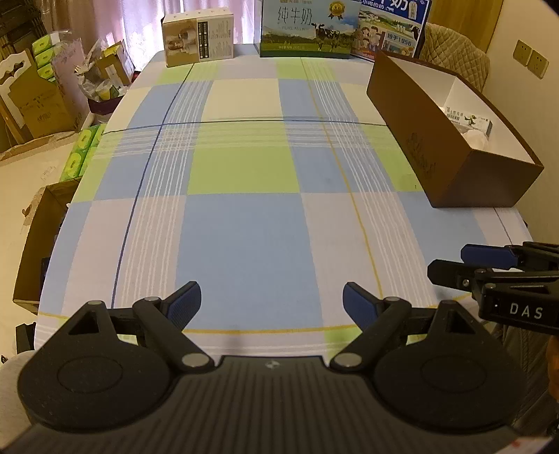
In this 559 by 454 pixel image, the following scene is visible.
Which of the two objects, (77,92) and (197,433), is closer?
(197,433)

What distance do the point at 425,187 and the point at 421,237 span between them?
0.095 metres

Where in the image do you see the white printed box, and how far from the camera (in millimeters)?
(468, 120), 408 millimeters

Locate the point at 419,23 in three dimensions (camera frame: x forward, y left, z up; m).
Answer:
(0.479, -0.410, 0.557)

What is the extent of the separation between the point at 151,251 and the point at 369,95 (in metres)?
0.528

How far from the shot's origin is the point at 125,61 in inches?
33.71

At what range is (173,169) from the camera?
346 millimetres

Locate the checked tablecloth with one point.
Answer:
[252,217]

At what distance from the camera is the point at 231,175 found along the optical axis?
13.49 inches

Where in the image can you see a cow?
[328,34]

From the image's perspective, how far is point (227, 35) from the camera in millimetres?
524

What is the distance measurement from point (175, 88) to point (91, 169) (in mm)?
261

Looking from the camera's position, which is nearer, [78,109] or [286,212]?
[286,212]

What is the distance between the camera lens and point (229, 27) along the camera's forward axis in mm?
506

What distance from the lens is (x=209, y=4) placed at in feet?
3.521

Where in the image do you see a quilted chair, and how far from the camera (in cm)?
(454, 48), 60.5 cm

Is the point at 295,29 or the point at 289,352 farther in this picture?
the point at 295,29

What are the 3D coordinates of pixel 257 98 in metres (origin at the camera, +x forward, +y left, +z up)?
(0.464, 0.029, 0.239)

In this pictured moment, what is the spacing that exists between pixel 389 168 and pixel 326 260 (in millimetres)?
202

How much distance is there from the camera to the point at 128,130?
39.8cm

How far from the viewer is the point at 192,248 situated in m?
0.275
